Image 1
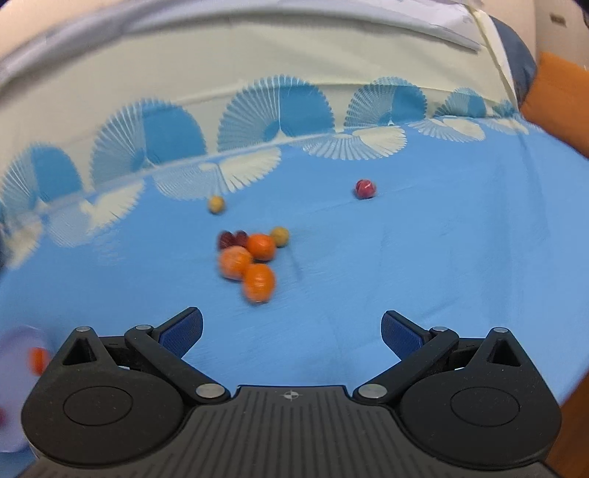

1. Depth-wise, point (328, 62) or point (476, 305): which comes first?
point (476, 305)
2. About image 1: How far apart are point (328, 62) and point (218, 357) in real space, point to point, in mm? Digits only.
631
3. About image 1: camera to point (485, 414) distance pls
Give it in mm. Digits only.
40
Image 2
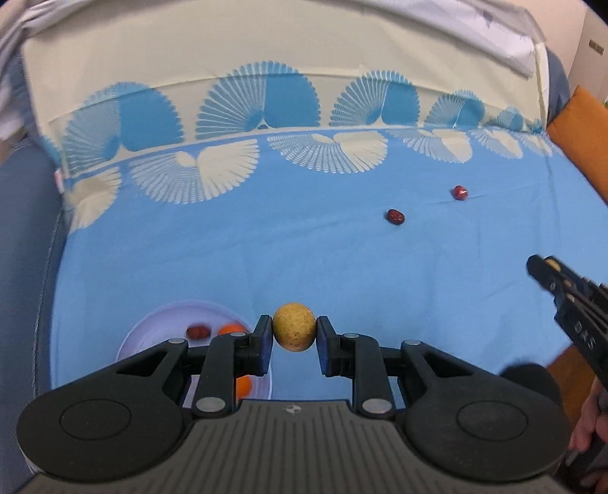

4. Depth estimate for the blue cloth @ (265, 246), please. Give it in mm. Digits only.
443
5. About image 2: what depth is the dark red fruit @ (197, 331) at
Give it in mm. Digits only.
333
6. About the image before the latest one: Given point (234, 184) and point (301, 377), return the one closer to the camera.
point (301, 377)
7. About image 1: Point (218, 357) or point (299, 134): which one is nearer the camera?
point (218, 357)
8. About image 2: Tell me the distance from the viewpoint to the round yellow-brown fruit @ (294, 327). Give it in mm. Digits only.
134
